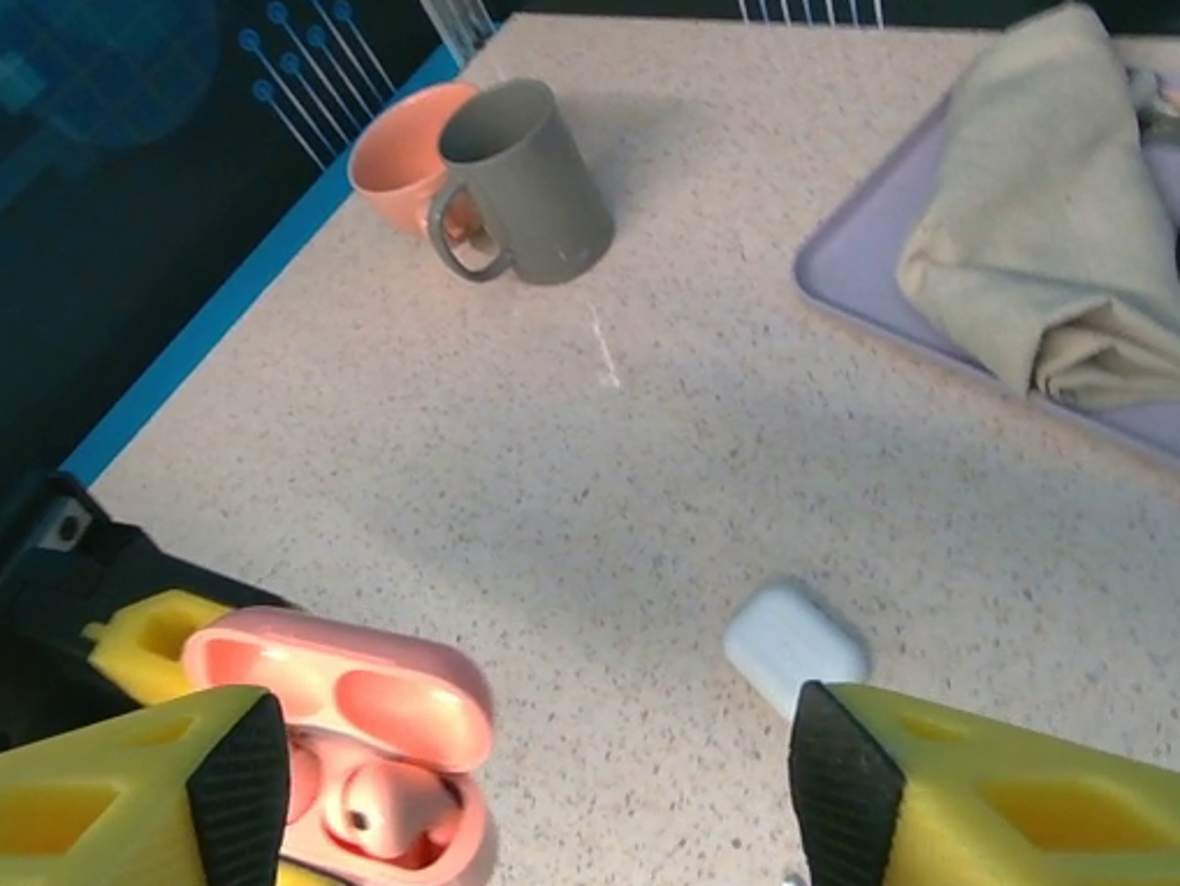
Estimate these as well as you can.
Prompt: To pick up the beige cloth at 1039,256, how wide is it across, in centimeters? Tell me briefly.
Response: Edge to edge, the beige cloth at 1039,256 spans 12.8 centimeters.

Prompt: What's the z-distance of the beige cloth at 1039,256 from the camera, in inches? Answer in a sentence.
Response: The beige cloth at 1039,256 appears at a camera distance of 17.8 inches.

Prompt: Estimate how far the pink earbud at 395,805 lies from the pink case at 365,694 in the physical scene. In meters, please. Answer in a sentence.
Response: The Euclidean distance from the pink case at 365,694 to the pink earbud at 395,805 measures 0.019 meters.

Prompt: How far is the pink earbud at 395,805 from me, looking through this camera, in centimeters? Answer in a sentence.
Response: The pink earbud at 395,805 appears at a camera distance of 14.7 centimeters.

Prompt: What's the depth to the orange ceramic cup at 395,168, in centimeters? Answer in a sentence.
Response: Seen from the camera, the orange ceramic cup at 395,168 lies at a depth of 70.4 centimeters.

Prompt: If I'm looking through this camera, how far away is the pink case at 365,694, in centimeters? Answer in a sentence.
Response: The pink case at 365,694 has a depth from the camera of 15.7 centimeters.

